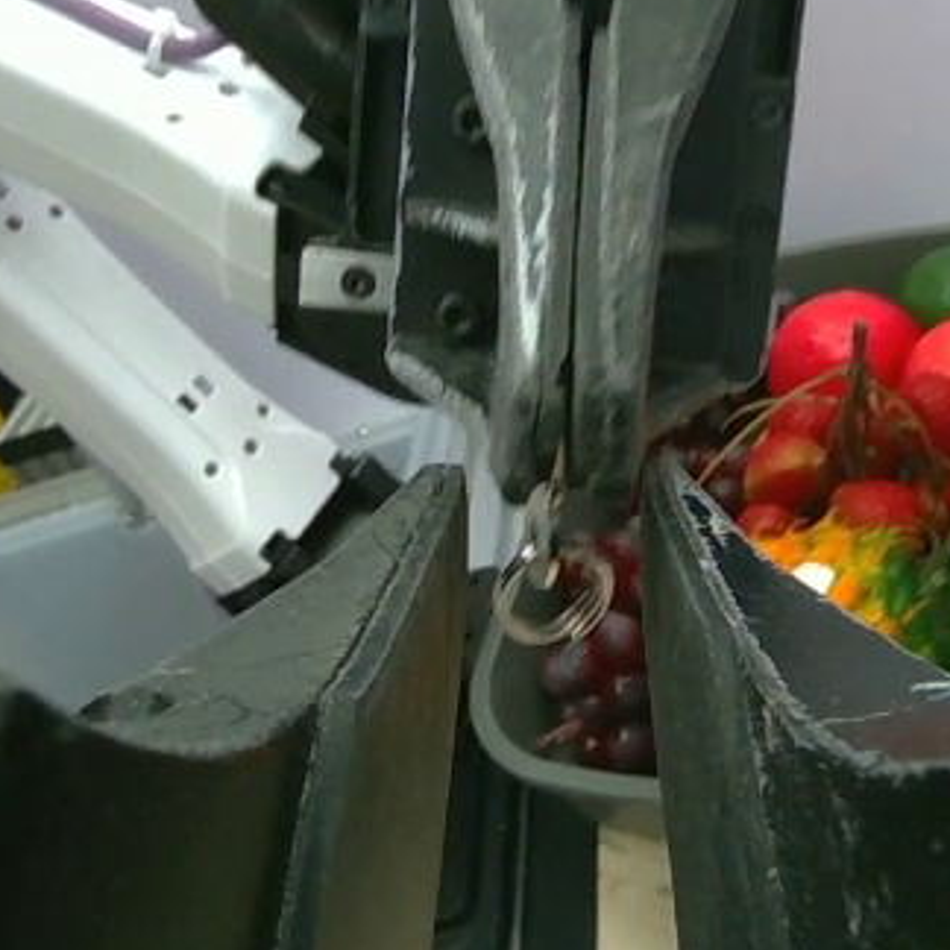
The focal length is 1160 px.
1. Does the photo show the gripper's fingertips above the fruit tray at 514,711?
Yes.
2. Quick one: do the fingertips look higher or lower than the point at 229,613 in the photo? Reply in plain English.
The fingertips are higher in the photo.
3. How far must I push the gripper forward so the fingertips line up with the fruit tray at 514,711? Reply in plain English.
4.2 inches from the fingertips.
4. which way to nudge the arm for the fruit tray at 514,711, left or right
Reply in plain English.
Confirmed: left.
